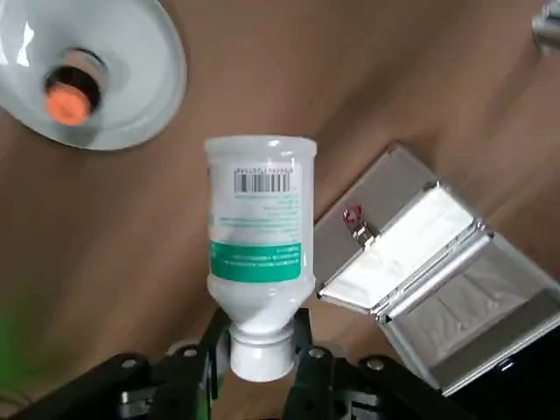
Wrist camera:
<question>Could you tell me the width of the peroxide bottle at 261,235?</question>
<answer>~4.1 cm</answer>
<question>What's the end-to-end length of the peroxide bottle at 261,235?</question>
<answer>~9.9 cm</answer>
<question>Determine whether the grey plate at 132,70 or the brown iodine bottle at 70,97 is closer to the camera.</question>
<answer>the brown iodine bottle</answer>
